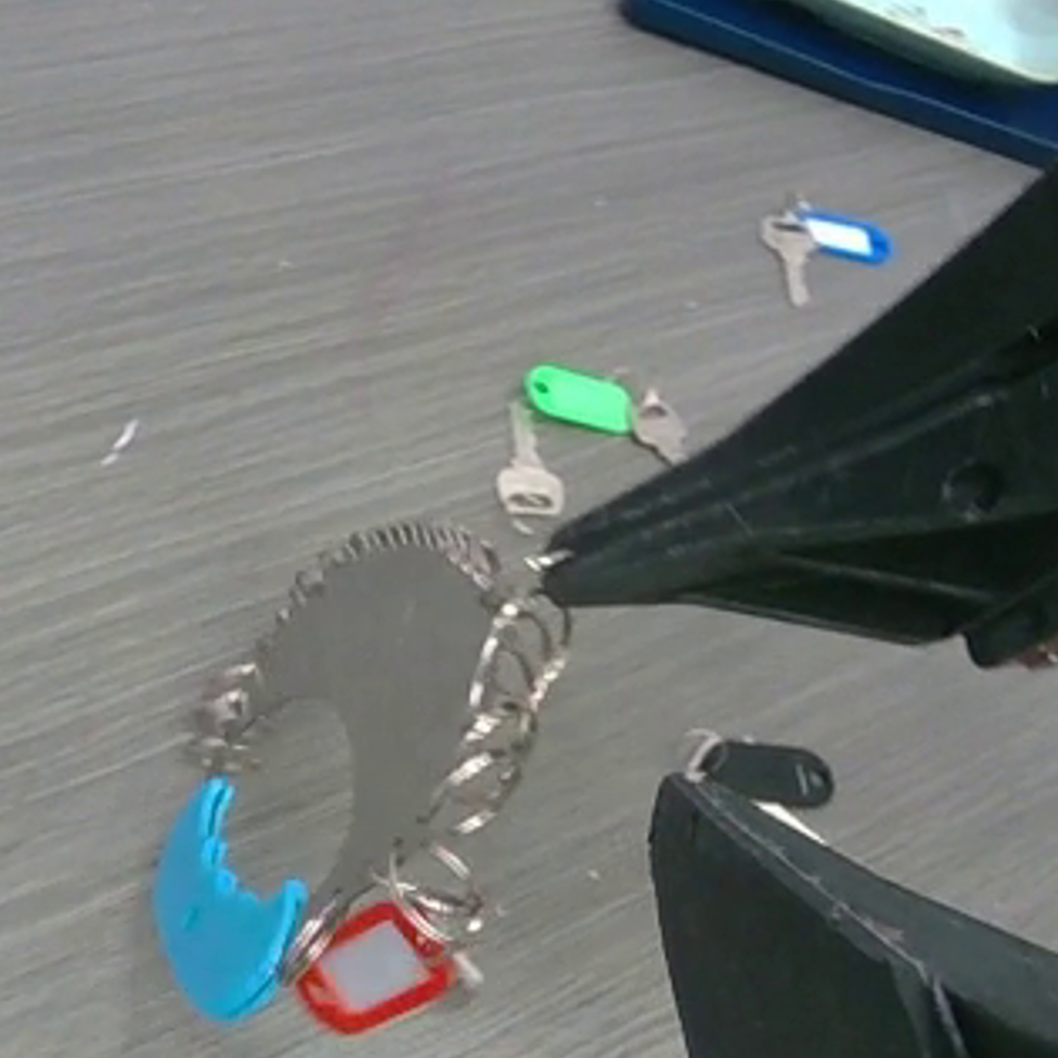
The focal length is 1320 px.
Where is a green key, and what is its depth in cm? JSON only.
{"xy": [572, 398], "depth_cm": 50.3}
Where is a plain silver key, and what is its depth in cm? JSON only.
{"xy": [532, 492], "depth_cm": 48.1}
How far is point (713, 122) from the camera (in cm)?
62.0
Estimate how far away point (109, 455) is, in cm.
45.2
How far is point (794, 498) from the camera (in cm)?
21.9
